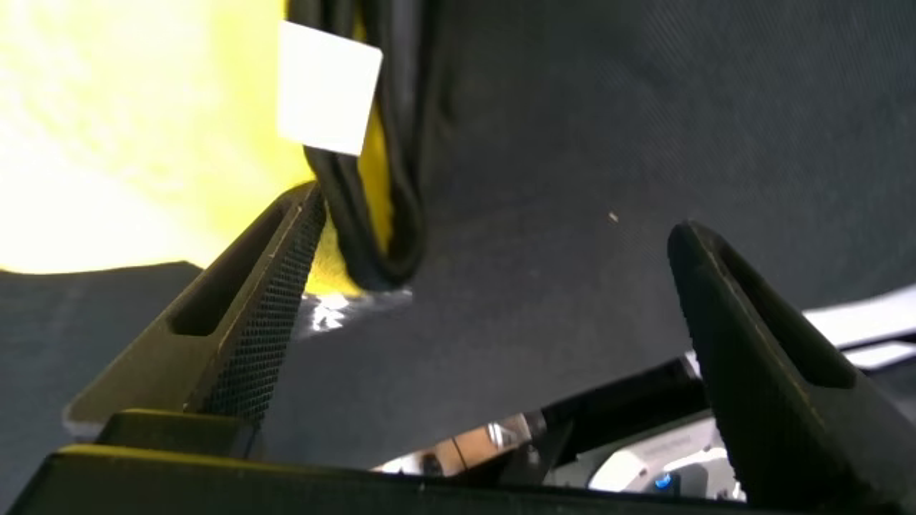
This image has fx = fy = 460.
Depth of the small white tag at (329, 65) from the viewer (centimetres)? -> The depth is 13.8 cm.
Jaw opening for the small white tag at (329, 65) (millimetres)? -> Approximately 27 mm.
